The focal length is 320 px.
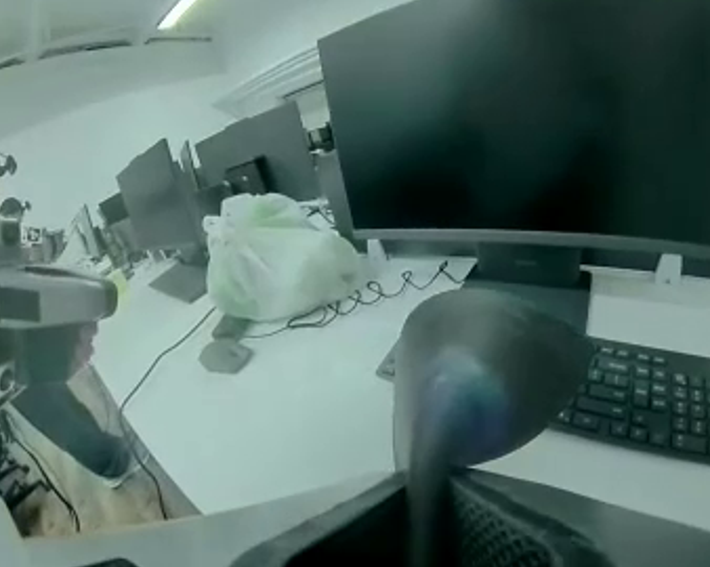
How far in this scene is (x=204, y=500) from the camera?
32.5cm

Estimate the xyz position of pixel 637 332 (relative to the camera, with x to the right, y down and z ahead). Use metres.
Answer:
(0.365, 0.060, 0.306)

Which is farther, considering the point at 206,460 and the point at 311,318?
the point at 311,318

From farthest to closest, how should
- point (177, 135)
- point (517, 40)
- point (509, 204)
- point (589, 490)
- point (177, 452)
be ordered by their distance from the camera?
point (177, 135) > point (177, 452) > point (509, 204) > point (517, 40) > point (589, 490)

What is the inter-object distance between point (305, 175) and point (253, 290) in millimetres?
586

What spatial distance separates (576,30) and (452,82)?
0.505 feet

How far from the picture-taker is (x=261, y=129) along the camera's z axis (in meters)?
1.045

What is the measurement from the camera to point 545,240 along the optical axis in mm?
351

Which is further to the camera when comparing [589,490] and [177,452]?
[177,452]

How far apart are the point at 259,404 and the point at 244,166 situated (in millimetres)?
892

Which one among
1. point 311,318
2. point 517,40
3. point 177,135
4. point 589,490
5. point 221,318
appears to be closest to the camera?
point 589,490

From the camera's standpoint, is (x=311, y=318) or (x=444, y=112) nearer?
(x=444, y=112)

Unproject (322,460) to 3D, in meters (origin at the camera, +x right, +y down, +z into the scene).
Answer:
(-0.043, 0.194, 0.327)

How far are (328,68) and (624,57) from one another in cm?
39.2

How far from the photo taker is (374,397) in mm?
382

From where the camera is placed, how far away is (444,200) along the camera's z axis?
42.1cm

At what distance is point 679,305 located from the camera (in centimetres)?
31.0

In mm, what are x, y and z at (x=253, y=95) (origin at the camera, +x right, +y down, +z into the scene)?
(-1550, -2682, 4366)

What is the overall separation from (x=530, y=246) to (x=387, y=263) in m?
0.333

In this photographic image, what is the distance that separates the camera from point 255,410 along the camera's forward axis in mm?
435

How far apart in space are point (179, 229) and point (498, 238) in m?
0.987

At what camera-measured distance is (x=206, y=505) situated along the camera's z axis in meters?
0.320

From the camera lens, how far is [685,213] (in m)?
0.226
